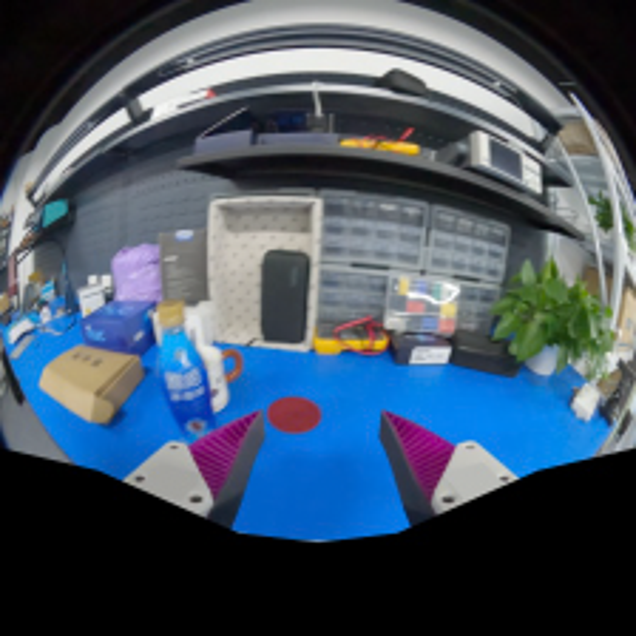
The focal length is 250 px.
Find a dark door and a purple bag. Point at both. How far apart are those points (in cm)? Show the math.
Dark door: pixel (285, 296), depth: about 54.3 cm
Purple bag: pixel (134, 276), depth: about 55.6 cm
Difference in the image plane: about 45.8 cm
Depth difference = 55.6 - 54.3 = 1.3 cm
Total distance = sqrt(difference in the image plane^2 + depth difference^2) = sqrt(45.8^2 + 1.3^2) = 45.8 cm
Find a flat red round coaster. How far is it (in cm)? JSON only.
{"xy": [296, 415], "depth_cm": 38.3}
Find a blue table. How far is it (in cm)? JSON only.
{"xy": [398, 384], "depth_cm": 48.1}
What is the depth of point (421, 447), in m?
0.098
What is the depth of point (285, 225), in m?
0.568
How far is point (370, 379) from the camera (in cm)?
49.8
